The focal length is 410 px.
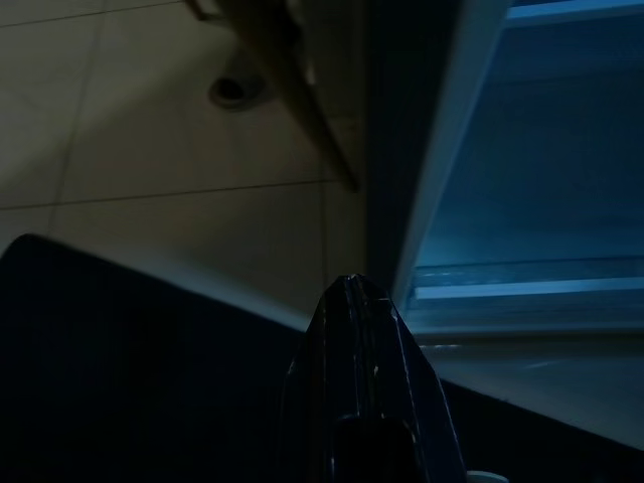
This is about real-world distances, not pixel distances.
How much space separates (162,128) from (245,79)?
21.4 centimetres

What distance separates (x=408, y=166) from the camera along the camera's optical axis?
160mm

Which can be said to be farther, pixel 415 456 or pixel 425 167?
pixel 425 167

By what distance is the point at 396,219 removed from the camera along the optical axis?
0.21 metres

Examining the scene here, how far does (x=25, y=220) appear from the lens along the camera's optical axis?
86.1 centimetres

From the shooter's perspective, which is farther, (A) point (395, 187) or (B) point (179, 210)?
(B) point (179, 210)

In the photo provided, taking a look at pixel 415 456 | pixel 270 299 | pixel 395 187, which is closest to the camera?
pixel 415 456

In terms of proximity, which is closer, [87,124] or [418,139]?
[418,139]

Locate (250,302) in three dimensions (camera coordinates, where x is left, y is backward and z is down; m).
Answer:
(0.136, -0.743, 0.113)

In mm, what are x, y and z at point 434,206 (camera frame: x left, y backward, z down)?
(-58, -216, -18)

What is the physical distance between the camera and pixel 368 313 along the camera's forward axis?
0.276 feet

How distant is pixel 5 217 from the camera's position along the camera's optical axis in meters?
0.87

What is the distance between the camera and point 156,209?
84.2 cm

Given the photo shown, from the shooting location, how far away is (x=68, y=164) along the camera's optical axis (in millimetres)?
902

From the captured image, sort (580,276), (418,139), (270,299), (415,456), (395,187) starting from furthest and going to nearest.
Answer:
(270,299) > (580,276) > (395,187) > (418,139) > (415,456)

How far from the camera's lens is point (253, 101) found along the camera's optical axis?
912mm

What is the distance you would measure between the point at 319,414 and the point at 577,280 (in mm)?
432

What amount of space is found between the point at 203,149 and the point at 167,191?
0.12 metres

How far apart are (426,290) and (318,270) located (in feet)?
1.19

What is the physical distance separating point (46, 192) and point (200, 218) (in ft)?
1.18

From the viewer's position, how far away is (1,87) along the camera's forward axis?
99.9cm

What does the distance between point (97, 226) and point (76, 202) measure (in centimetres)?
8.1

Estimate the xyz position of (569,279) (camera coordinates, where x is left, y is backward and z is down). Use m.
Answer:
(-0.250, -0.416, 0.040)
